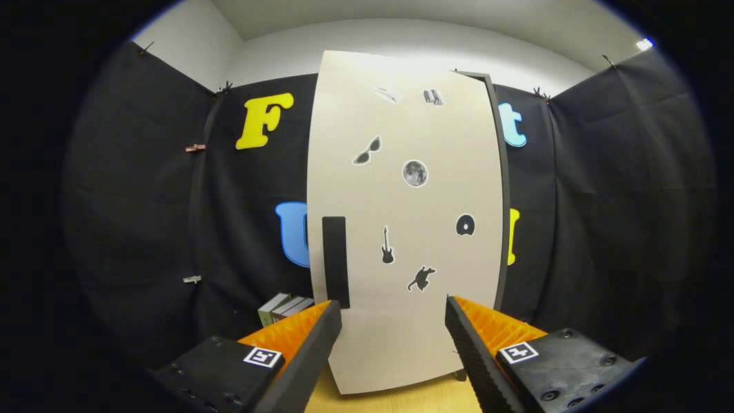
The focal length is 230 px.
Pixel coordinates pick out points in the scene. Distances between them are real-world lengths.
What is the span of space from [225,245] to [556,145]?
172.3 centimetres

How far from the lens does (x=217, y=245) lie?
832 millimetres

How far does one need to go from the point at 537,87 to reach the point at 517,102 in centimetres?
28.3

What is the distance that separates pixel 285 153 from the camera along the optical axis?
86.8 centimetres

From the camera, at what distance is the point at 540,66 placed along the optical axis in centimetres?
87.4

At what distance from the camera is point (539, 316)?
2.769 ft

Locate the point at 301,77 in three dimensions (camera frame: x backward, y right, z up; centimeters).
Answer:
(-88.2, -32.8, 69.7)

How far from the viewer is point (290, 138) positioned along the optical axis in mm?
869

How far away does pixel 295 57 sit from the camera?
89.5 centimetres

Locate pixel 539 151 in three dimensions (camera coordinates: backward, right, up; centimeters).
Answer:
(-87.8, 86.8, 32.7)

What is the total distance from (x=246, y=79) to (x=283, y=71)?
0.217m

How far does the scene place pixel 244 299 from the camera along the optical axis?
844 mm

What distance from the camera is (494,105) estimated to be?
14.95 inches

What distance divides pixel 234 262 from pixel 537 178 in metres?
1.485

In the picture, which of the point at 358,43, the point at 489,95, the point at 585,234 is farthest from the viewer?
the point at 358,43

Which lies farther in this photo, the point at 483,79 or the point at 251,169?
the point at 251,169

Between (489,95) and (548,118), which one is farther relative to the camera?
(548,118)
